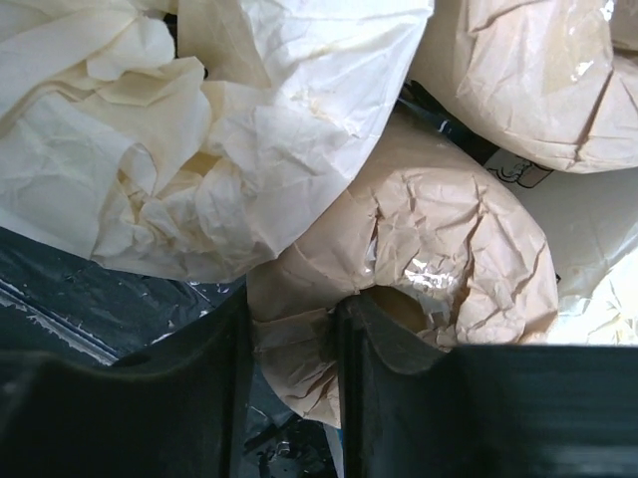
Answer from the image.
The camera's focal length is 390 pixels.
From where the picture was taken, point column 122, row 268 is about nine centimetres away.
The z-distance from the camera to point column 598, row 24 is nine centimetres.
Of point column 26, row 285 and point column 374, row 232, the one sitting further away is point column 26, row 285.
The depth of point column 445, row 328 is twelve centimetres.
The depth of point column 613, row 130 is eleven centimetres.
